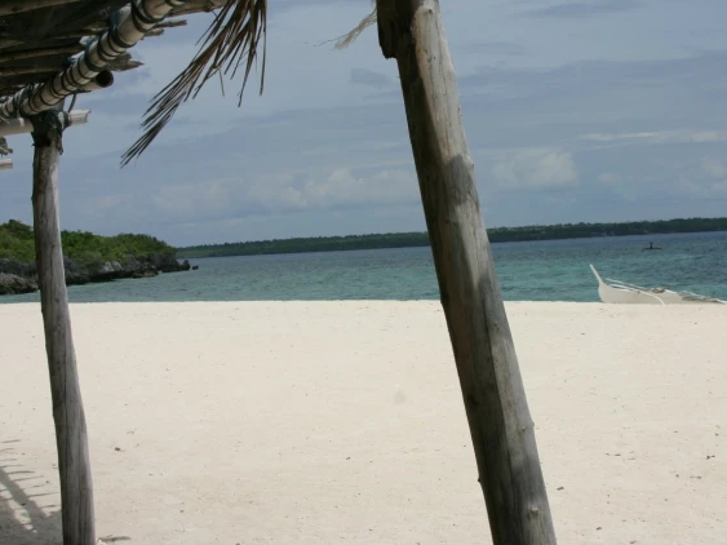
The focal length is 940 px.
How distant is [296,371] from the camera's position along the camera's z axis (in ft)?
31.2

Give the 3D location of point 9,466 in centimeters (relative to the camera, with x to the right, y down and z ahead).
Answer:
(-239, 131, 650)

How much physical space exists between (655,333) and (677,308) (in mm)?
3333

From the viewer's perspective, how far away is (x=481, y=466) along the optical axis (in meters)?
2.41

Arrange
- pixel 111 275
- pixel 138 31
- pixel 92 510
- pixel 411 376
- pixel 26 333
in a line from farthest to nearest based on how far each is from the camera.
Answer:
1. pixel 111 275
2. pixel 26 333
3. pixel 411 376
4. pixel 92 510
5. pixel 138 31

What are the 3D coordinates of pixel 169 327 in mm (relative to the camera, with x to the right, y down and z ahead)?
(-2608, 739, 12829)

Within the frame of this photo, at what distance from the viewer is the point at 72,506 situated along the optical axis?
15.2ft

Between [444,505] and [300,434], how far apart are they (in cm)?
207

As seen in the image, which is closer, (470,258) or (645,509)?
(470,258)

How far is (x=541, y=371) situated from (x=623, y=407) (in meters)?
1.60

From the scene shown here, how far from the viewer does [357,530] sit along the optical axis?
16.1ft

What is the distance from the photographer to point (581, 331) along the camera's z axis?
11012 millimetres

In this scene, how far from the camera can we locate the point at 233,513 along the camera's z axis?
5.27 meters

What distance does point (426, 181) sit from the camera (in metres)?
2.41

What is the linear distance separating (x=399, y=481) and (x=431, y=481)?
196mm

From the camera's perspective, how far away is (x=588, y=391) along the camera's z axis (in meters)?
7.89

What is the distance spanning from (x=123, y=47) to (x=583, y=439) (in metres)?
4.23

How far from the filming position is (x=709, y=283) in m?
35.2

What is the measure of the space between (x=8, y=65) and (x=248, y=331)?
8374mm

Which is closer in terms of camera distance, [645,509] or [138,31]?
[138,31]

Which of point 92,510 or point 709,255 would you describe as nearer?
point 92,510

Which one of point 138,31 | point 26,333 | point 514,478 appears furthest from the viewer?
point 26,333

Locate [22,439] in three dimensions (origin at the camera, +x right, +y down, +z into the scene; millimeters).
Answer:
(-2593, 1273, 7308)
